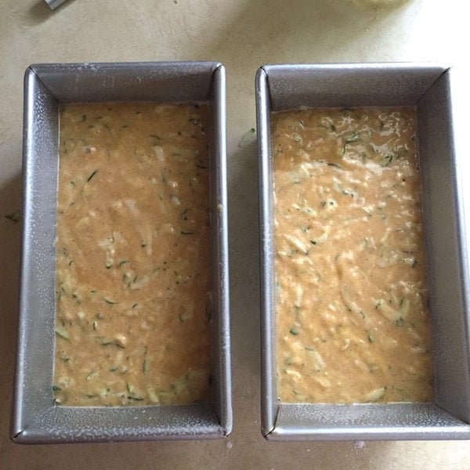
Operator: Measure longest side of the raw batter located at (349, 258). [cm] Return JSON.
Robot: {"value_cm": 19.2}
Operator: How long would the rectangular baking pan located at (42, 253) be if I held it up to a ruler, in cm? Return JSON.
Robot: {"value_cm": 23.9}
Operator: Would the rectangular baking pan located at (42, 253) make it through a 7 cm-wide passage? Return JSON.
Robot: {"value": false}
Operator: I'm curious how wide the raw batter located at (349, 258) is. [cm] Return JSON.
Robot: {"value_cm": 9.6}
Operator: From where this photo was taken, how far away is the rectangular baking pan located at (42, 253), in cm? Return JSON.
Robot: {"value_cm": 59.6}
